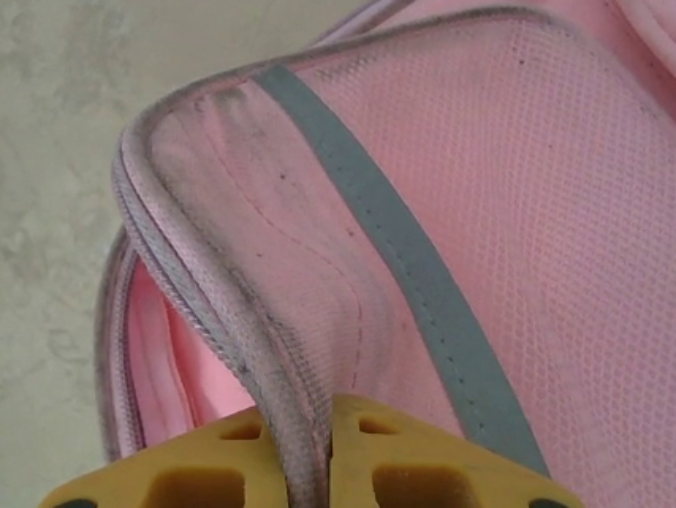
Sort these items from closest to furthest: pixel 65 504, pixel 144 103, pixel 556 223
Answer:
pixel 65 504 < pixel 556 223 < pixel 144 103

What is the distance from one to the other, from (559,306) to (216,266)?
0.103 metres

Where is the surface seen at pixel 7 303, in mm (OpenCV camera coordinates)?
(-267, 40, 492)

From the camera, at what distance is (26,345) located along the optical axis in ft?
1.538

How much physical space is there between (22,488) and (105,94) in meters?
0.293

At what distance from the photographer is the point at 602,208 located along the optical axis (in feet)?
0.527

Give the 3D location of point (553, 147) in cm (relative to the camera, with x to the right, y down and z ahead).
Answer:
(5.8, -2.9, 16.8)

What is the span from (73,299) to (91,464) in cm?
11.4

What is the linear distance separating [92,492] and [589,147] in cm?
14.7

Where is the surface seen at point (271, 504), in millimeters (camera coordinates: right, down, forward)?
(-7, 26, 65)

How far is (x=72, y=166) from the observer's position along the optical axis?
18.43 inches

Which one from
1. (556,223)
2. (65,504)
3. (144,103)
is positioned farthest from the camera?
(144,103)

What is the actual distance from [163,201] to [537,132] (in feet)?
0.394

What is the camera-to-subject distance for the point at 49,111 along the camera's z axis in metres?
0.496

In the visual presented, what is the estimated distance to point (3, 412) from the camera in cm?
47.1

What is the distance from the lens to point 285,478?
0.070 meters

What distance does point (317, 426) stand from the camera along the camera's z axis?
7.7 centimetres

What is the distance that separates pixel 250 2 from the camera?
1.265ft

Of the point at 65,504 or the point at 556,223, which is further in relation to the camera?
the point at 556,223

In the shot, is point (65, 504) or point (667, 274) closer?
point (65, 504)

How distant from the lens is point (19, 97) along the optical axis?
0.526 m

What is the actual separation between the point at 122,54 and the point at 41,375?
0.246 meters

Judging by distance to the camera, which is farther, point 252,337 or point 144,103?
point 144,103
